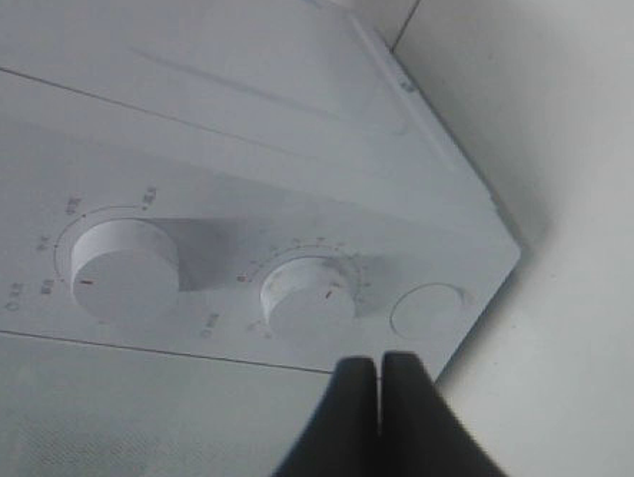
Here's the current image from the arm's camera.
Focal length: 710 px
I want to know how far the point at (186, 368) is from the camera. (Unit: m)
0.321 metres or so.
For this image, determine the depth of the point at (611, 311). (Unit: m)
Approximately 0.283 metres.
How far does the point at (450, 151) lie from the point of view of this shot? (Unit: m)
0.387 metres.
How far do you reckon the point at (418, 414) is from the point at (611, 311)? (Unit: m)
Roughly 0.215 metres in a straight line.
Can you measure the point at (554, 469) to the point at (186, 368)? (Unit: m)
It's about 0.160 metres.
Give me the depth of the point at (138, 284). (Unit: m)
Somewhere near 0.267 metres.
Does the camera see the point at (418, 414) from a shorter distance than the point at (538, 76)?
yes
